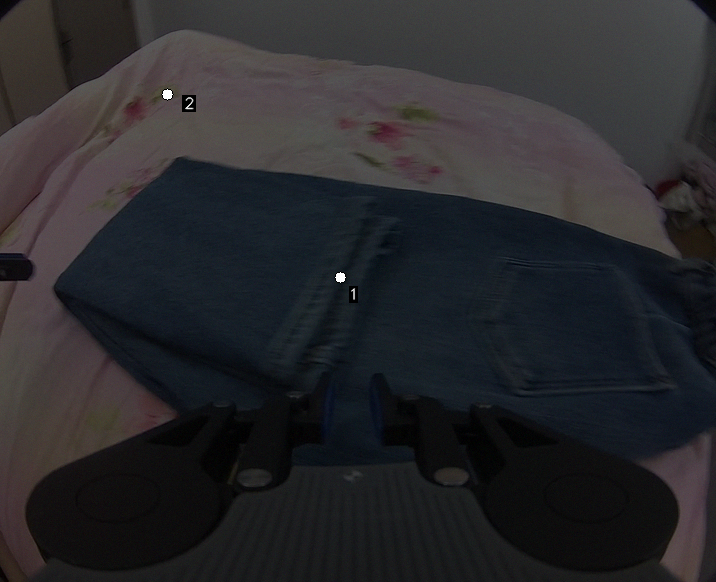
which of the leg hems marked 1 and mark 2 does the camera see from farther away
mark 2
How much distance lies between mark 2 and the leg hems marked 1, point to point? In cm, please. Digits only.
72.0
